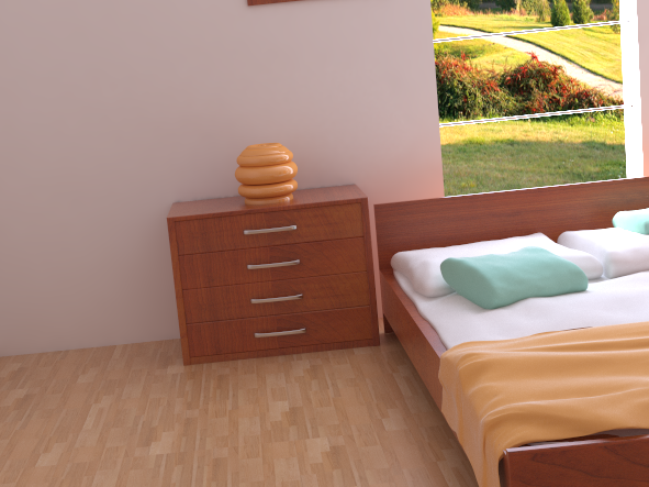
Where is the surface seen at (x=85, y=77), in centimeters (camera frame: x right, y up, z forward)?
(-104, 72, 414)

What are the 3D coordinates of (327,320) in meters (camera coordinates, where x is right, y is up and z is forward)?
(0.01, -0.31, 4.02)

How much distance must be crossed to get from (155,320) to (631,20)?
8.20 ft

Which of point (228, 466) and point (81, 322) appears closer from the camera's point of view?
point (228, 466)

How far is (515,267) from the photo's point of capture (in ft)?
11.2

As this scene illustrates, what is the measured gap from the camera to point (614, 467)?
2261mm

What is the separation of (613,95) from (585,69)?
0.24 meters

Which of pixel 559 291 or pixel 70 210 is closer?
pixel 559 291

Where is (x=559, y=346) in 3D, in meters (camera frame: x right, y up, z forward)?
(0.65, -0.29, 2.79)

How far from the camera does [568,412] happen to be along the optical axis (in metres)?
2.34

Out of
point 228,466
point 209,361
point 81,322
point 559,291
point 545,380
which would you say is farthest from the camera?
point 81,322

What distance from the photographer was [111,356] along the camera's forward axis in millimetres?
4207

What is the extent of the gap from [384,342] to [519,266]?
0.87 m

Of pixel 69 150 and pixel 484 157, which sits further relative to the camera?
pixel 484 157

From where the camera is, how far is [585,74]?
6.42 meters

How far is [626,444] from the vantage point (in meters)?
2.25

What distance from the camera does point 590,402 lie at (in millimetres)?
2378

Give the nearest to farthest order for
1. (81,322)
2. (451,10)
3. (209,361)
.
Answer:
(209,361), (81,322), (451,10)

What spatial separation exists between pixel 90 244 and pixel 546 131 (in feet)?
11.2

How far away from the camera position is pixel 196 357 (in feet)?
13.1

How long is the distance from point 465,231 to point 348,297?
58cm

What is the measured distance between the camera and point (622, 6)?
14.6 ft

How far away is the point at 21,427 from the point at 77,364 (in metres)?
0.70
